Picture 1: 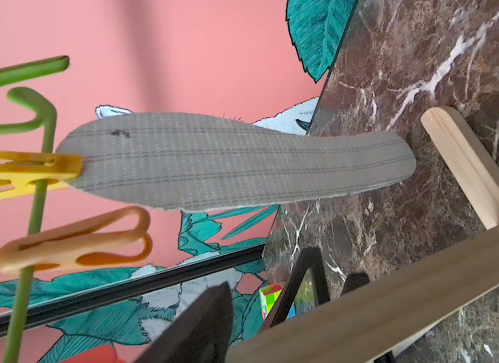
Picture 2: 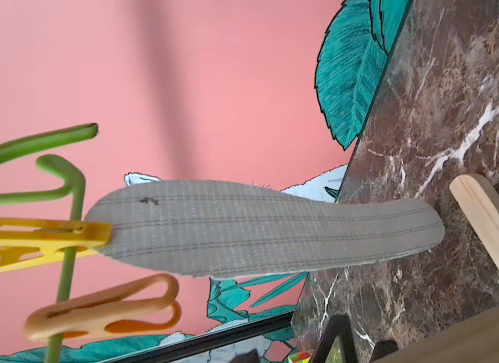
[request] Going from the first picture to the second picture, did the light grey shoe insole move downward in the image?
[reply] yes
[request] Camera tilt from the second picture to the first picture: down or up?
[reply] down
